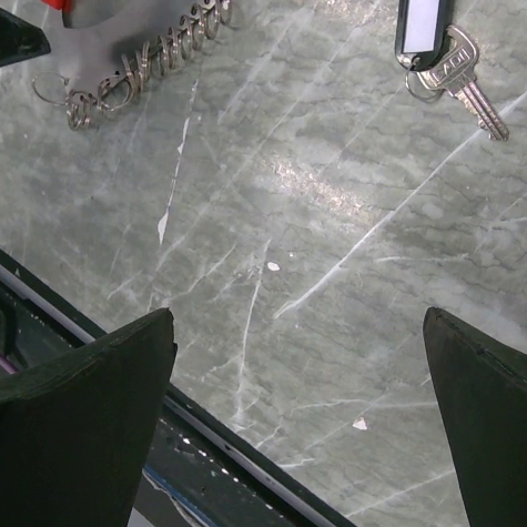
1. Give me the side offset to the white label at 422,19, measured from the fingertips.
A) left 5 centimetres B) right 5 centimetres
B)
